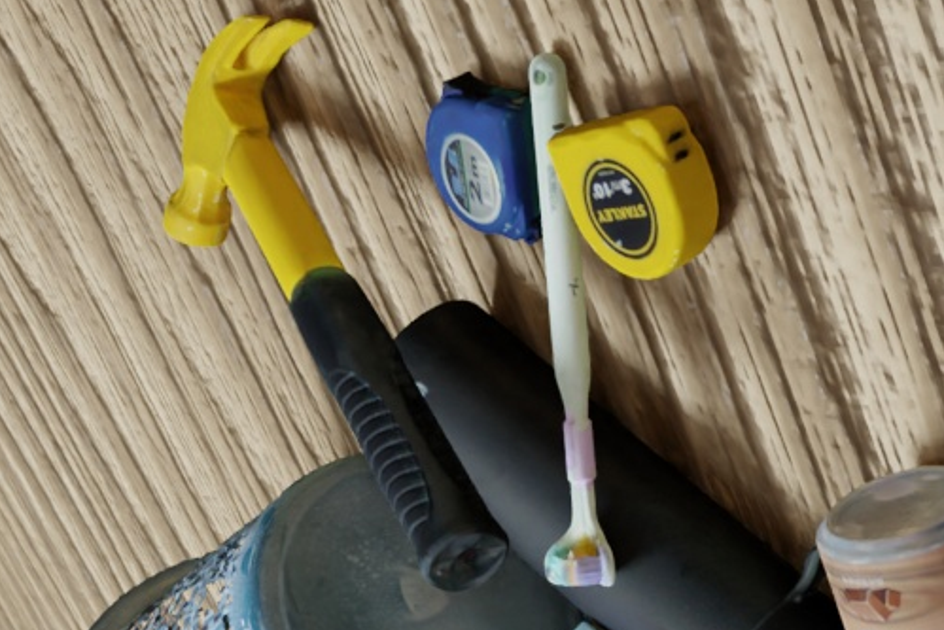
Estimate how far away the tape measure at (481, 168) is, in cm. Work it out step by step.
Edges: (472, 73), (483, 234)
Actual span parallel to the image plane ≈ 6.0 cm
Apparent span = √((483 - 472)² + (234 - 73)²) = 161 px
Focal length ≈ 1740 px
Distance = focal length · actual span / apparent span = 1740 · 6.0 / 161 = 64.8 cm
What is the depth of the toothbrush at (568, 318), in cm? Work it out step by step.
Edges: (562, 60), (582, 587)
Actual span parallel to the image plane ≈ 18.8 cm
Apparent span = √((582 - 562)² + (587 - 60)²) = 527 px
Distance = focal length · actual span / apparent span = 1740 · 18.8 / 527 = 62.1 cm
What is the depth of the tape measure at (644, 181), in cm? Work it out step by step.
Edges: (613, 115), (669, 274)
Actual span parallel to the image plane ≈ 5.7 cm
Apparent span = √((669 - 613)² + (274 - 115)²) = 169 px
Distance = focal length · actual span / apparent span = 1740 · 5.7 / 169 = 58.7 cm
